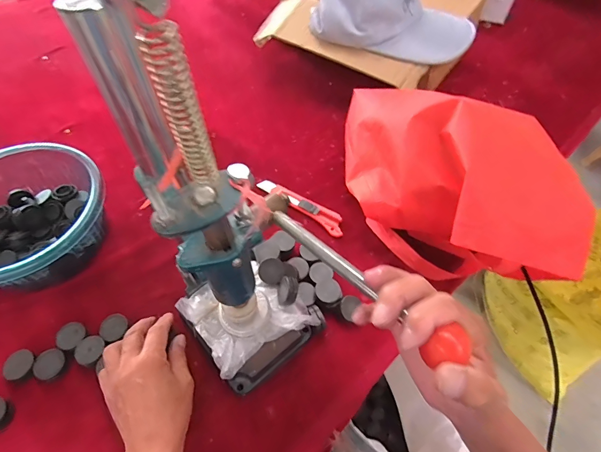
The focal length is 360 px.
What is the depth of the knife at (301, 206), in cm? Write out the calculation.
Edges: (260, 181), (342, 235)
Real size parallel to the image plane ~ 15.3 cm
Size in the image = sqrt((342 - 260)**2 + (235 - 181)**2) = 98 px
Depth = focal length * real size / size in the image = 360 * 15.3 / 98 = 56.2 cm
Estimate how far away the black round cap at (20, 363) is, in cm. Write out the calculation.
Edges: (18, 350), (18, 380)
Real size parallel to the image plane ~ 3.5 cm
Size in the image = 380 - 350 = 30 px
Depth = focal length * real size / size in the image = 360 * 3.5 / 30 = 42.0 cm
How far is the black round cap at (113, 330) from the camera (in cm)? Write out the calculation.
Edges: (99, 327), (128, 327)
Real size parallel to the image plane ~ 3.6 cm
Size in the image = 128 - 99 = 29 px
Depth = focal length * real size / size in the image = 360 * 3.6 / 29 = 44.7 cm
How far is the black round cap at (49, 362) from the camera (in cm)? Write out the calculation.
Edges: (33, 364), (65, 364)
Real size parallel to the image plane ~ 3.8 cm
Size in the image = 65 - 33 = 32 px
Depth = focal length * real size / size in the image = 360 * 3.8 / 32 = 42.8 cm
